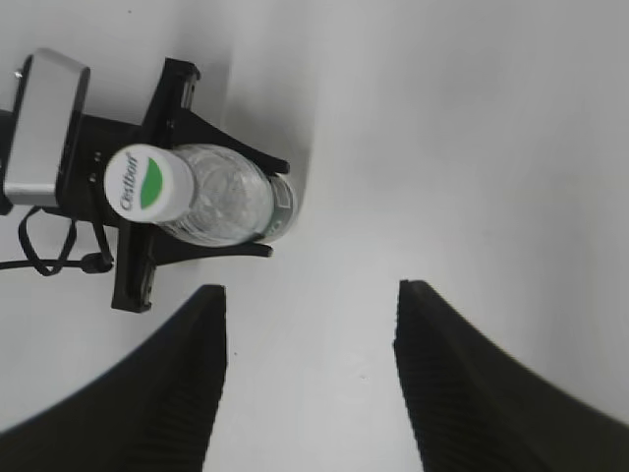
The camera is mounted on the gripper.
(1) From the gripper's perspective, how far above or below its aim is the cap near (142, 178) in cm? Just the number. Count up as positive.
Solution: +0.8
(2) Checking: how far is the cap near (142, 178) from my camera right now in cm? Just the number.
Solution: 19.3
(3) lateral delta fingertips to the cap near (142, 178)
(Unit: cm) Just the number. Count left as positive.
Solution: +6.6
